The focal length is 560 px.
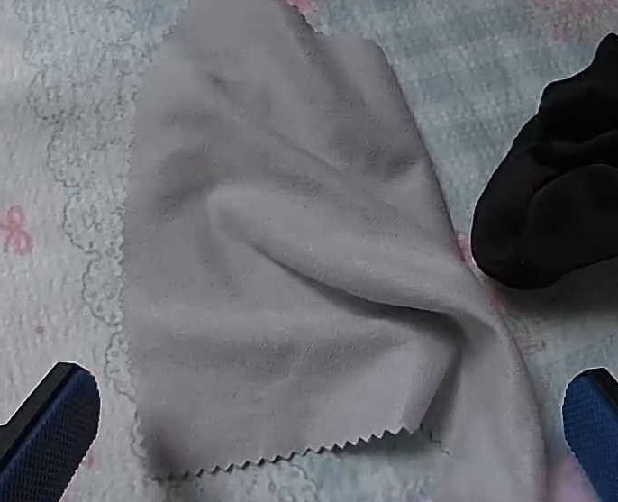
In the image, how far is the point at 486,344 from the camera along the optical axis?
0.125 m

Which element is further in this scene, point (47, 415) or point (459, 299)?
point (459, 299)

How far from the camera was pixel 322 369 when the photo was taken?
0.131m

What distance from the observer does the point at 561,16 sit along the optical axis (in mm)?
158

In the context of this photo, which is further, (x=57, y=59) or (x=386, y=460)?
(x=57, y=59)

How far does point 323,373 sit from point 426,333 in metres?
0.027

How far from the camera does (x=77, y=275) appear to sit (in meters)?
0.137

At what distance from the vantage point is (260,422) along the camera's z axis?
128 millimetres

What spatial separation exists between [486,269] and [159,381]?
0.277 ft

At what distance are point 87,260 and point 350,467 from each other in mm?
84

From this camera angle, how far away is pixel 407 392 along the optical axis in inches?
5.01

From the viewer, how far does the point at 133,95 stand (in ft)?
0.486

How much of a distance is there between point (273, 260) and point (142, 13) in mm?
88

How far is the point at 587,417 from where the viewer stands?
99 mm

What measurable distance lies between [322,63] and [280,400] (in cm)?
9.2

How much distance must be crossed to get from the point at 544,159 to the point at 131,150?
10.6 centimetres

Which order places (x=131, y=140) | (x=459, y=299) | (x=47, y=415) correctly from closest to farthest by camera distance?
(x=47, y=415)
(x=459, y=299)
(x=131, y=140)

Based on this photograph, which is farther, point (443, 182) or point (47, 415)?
point (443, 182)

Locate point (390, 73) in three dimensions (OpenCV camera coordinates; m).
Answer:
(0.023, -0.050, 0.150)

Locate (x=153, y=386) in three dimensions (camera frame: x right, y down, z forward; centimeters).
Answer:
(-3.8, 3.3, 13.0)

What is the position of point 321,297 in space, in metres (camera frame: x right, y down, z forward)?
(0.003, 0.011, 0.135)

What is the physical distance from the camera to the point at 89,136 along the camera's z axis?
145 mm

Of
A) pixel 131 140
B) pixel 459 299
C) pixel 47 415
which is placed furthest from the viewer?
pixel 131 140
